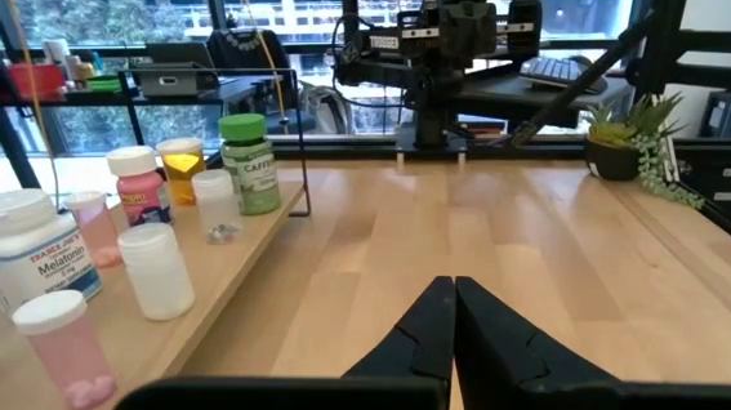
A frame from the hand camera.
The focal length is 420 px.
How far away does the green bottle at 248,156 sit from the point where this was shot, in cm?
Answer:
Maybe 42.6 cm.
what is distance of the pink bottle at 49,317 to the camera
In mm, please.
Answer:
That's 203 mm.
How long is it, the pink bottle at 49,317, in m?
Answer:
Best guess, 0.064 m.
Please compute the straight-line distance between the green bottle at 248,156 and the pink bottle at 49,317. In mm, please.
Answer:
roughly 251 mm
